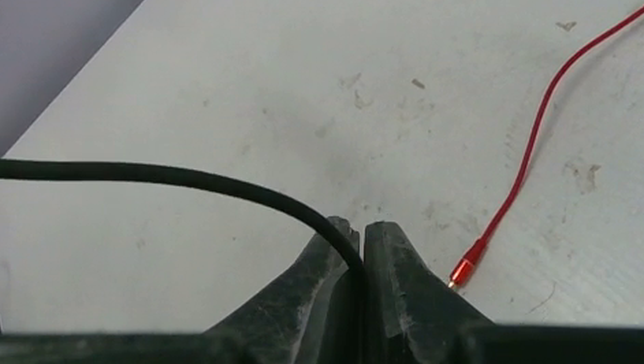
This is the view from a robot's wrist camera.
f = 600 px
What's the distance from my viewpoint to point 430,308?
Answer: 8.8 centimeters, roughly.
Give me the range from the camera to point 32,237.
Answer: It's roughly 53.9 centimeters from the lens.
Please report the distance between the lens and point 40,156.
Answer: Estimated at 60.4 centimeters.
